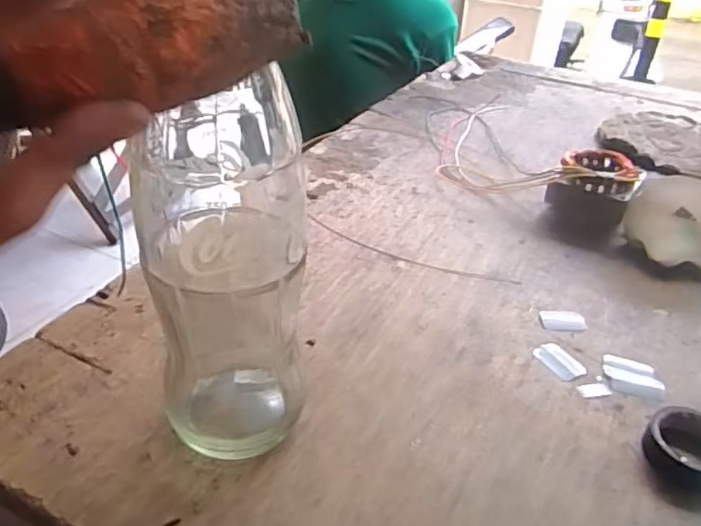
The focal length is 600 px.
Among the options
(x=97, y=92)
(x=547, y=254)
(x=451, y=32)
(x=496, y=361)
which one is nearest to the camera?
(x=97, y=92)

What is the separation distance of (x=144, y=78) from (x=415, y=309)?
0.316m

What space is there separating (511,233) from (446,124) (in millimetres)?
272

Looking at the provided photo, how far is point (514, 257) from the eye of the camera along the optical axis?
0.526 meters

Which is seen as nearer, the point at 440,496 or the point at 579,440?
the point at 440,496

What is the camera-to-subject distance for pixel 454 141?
2.392 ft

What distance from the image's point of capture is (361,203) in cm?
60.0

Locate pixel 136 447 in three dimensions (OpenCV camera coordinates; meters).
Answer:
(-0.122, 0.105, 0.344)

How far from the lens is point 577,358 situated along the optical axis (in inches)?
16.75

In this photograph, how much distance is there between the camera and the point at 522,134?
76.2 cm

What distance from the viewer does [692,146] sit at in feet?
2.425

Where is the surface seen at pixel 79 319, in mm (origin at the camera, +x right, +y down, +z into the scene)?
(-194, 40, 430)

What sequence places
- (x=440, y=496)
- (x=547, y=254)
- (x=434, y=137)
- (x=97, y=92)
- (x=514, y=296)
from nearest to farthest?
(x=97, y=92)
(x=440, y=496)
(x=514, y=296)
(x=547, y=254)
(x=434, y=137)

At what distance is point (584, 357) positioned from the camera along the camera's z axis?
1.397 feet

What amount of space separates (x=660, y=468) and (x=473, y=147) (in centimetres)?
45.3

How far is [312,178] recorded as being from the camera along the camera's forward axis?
2.077 feet

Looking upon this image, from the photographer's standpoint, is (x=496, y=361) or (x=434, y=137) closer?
(x=496, y=361)

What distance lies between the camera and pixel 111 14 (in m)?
0.175

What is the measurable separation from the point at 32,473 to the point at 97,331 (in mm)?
117

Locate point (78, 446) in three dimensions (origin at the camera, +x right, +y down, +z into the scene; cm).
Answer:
(-15.4, 10.4, 34.1)

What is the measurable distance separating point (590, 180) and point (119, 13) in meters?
0.482

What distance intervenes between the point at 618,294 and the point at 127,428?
38.2cm

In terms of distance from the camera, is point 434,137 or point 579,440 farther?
point 434,137
